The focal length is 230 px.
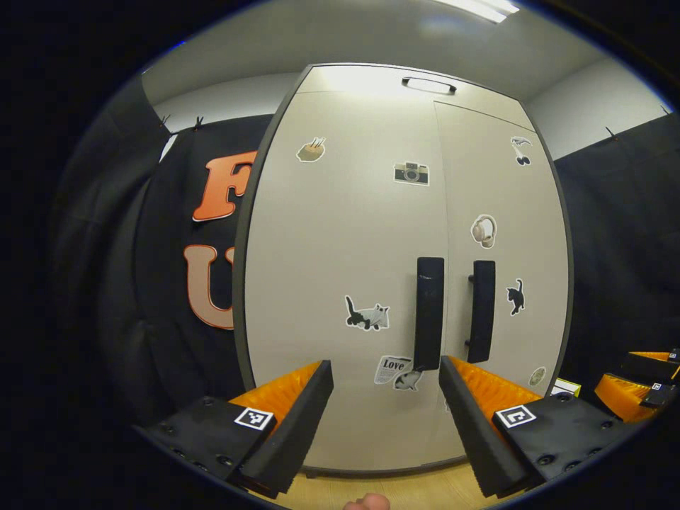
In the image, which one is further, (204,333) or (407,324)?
(204,333)

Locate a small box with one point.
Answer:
(564, 387)

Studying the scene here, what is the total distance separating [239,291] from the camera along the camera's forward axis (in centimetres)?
25.9

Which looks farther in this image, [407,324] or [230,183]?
[230,183]

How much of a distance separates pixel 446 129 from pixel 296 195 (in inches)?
10.22

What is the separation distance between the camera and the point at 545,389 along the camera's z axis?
205 mm

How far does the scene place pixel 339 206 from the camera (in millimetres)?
267

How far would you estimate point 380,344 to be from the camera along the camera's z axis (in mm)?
241

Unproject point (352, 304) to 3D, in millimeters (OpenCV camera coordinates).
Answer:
(13, 64, 250)

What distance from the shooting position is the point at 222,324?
685mm

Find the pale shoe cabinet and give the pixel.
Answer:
(329, 234)

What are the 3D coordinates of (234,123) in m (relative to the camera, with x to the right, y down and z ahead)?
(-0.567, -0.721, 0.853)

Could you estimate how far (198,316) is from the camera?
683 mm

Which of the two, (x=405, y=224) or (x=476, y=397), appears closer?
(x=476, y=397)

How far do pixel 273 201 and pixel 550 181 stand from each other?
1.528 feet

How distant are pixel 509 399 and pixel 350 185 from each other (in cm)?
28.0

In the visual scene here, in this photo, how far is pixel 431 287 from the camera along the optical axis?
0.216 m

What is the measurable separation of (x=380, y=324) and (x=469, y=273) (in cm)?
13.2

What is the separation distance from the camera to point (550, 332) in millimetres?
223
